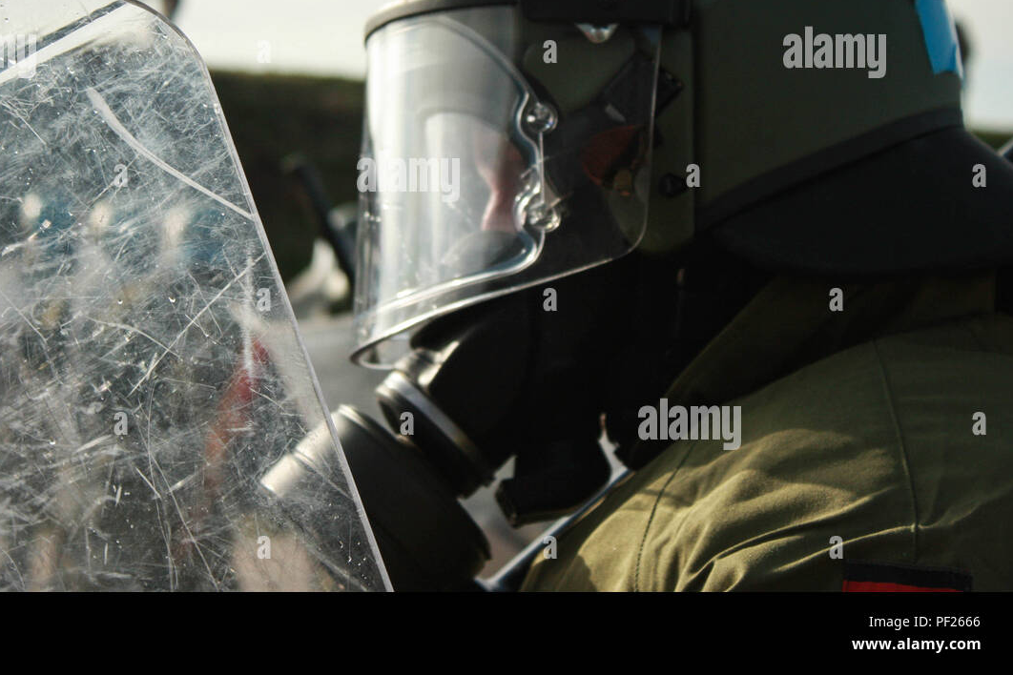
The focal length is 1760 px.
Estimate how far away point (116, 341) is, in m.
0.650
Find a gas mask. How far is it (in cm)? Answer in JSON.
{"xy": [494, 252], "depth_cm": 86.3}
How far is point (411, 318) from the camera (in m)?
0.873
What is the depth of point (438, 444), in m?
0.853
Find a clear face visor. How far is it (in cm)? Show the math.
Position in the image: (487, 169)
Edges: (354, 355), (656, 28)
Apparent size = sqrt((656 - 354)^2 + (355 - 28)^2) = 445 px
Actual size ≈ 22.2 cm
Depth = focal length * actual size / apparent size = 1760 * 22.2 / 445 = 87.8 cm
